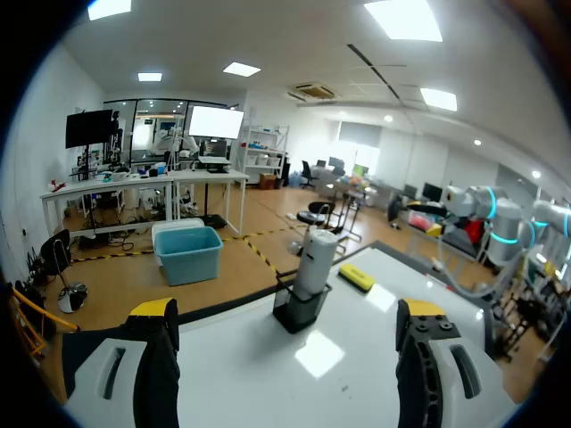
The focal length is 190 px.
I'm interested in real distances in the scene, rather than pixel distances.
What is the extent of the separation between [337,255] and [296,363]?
213.2cm

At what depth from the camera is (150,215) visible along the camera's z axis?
2.162 m

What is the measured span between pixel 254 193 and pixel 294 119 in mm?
2677

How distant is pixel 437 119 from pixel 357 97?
1846 millimetres

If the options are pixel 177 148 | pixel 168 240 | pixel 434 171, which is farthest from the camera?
pixel 434 171

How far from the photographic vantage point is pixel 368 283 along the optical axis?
461mm

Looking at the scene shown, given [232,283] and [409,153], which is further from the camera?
[409,153]

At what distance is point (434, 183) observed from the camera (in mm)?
3651

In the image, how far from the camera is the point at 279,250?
212.4 centimetres

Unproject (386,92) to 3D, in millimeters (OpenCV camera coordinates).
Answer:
(1793, -2382, 2567)

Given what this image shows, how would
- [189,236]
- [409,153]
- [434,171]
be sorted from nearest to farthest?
[189,236] → [434,171] → [409,153]

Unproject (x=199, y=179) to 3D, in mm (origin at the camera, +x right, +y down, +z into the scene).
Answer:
(-829, -375, 1565)

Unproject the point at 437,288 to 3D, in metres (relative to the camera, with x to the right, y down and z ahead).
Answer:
(0.536, 0.247, 0.499)

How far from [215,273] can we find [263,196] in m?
2.759

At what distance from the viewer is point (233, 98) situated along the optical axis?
4456 millimetres

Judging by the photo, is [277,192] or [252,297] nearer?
[252,297]

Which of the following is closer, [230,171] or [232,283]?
[232,283]

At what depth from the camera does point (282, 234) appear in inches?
98.73

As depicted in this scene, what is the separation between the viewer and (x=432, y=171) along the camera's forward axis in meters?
3.648

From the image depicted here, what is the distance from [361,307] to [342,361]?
0.172 m

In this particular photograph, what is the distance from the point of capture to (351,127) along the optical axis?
16.248ft

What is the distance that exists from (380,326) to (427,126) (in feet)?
15.334

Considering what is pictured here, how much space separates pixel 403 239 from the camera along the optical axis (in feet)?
10.690
